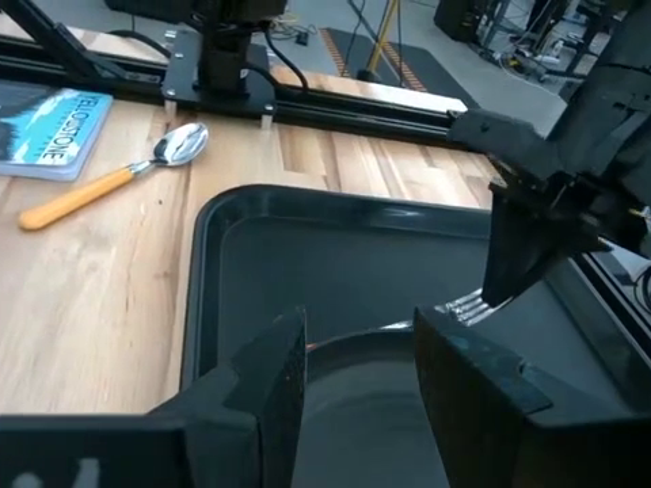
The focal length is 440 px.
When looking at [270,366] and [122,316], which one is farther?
[122,316]

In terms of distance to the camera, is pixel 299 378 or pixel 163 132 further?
pixel 163 132

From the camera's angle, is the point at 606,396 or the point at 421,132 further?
the point at 421,132

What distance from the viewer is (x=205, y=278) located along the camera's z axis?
0.305 m

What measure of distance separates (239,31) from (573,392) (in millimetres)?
478

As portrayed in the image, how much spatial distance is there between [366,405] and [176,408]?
9.52 inches

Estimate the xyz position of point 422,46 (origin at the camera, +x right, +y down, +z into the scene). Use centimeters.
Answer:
(83.1, -169.0, 375.0)

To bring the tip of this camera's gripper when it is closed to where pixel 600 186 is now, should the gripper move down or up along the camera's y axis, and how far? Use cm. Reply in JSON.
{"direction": "up", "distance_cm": 5.3}

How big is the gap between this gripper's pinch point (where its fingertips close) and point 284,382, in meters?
0.039

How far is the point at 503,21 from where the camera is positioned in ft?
13.280

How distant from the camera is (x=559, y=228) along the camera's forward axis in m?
0.273

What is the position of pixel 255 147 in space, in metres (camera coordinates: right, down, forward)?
(-0.076, -0.105, 0.476)

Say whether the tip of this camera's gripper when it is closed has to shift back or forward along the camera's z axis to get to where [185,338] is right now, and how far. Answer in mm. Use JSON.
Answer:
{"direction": "forward", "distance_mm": 160}

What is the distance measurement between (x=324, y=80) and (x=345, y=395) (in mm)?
499

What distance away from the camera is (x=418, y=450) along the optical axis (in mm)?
270

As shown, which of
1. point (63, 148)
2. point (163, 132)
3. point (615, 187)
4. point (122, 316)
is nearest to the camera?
point (615, 187)

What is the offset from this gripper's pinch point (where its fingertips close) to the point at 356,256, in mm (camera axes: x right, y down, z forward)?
(17, -8, 278)

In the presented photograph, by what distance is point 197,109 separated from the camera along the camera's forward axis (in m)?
0.488

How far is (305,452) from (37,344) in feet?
0.559

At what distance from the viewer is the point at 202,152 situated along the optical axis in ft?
1.459

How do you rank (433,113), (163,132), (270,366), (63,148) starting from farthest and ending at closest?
(433,113)
(163,132)
(63,148)
(270,366)

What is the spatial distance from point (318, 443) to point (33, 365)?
6.68 inches

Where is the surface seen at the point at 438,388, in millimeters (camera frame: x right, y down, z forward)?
(22, 29, 86)

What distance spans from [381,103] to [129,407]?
1.648 ft

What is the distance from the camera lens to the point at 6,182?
1.134 ft

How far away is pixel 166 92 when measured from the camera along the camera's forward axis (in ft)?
1.533

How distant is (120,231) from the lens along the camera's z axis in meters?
0.338
